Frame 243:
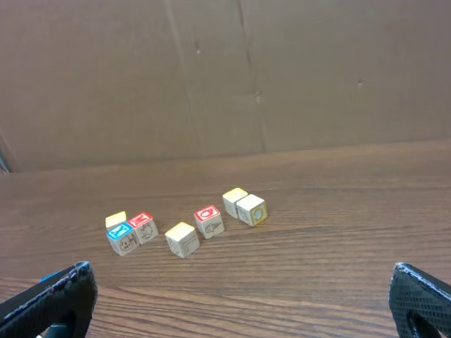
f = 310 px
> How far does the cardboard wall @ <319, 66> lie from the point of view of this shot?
Roughly 54 cm from the viewpoint.
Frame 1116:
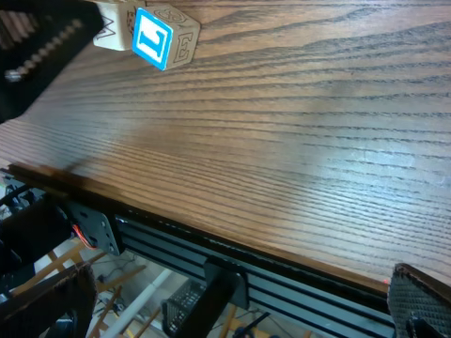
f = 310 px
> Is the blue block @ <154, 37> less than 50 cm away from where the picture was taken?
Yes
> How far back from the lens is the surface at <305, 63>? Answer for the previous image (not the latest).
Approximately 55 cm.
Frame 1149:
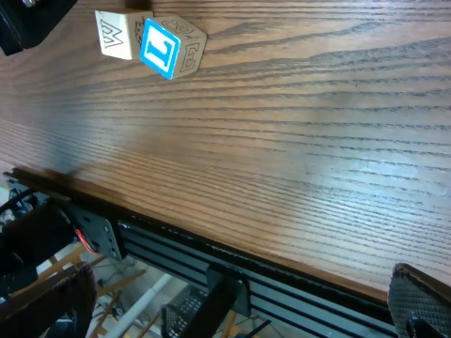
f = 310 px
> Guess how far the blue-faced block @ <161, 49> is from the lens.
Around 20 cm.
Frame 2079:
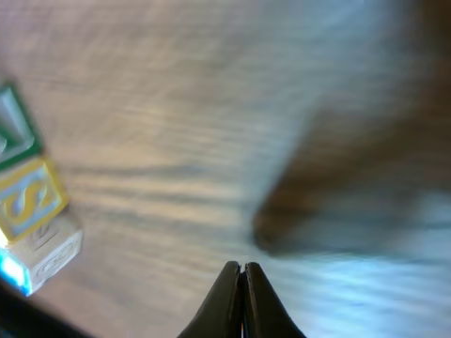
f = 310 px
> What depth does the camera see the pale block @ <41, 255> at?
I'd say 14 cm.
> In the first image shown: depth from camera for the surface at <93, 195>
Looks like 65 cm.
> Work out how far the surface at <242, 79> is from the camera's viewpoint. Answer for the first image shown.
60 cm or so.
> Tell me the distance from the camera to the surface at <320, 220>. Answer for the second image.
Roughly 24 cm.
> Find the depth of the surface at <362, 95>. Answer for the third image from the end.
Depth: 18 cm.
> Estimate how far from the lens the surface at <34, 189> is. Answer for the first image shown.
Looks like 77 cm.
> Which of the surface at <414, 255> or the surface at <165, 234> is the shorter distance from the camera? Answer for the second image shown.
The surface at <414, 255> is closest.
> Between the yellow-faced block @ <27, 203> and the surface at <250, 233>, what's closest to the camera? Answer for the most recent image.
The surface at <250, 233> is closer to the camera.
